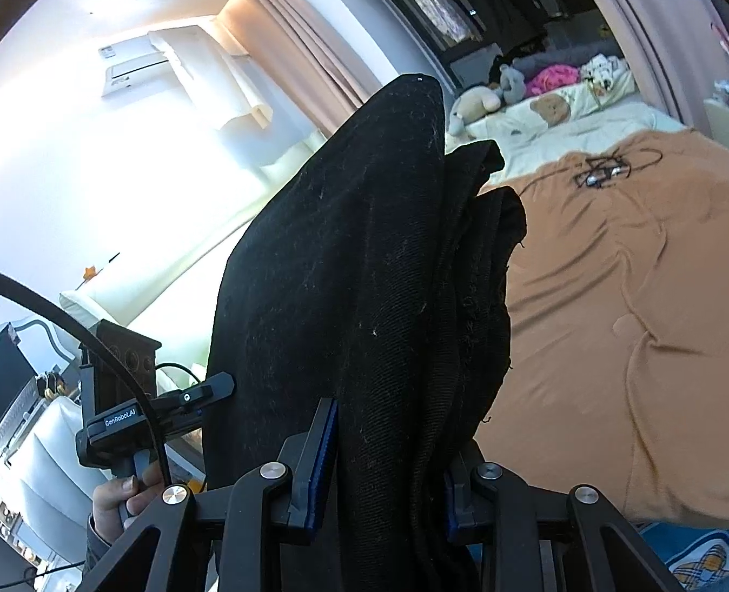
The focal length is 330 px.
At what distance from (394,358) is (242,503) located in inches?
1.98

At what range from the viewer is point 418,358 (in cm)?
8.4

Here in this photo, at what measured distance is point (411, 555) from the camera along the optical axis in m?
0.071

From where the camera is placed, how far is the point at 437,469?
0.258 ft

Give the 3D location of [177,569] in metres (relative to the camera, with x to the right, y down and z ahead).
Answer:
(-0.036, 0.050, 0.041)

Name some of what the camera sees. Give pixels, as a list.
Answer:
- black pants (351, 261)

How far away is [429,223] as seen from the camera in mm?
95

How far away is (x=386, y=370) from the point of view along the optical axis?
0.273 ft

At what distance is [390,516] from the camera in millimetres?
72

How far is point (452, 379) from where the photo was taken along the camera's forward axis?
0.085 m

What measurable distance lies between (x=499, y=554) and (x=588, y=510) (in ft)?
0.081

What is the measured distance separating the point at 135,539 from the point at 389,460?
0.063 meters

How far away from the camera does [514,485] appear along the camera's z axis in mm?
63

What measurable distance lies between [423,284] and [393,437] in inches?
1.57

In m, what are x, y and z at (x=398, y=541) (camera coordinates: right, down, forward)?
(0.008, 0.062, 0.071)
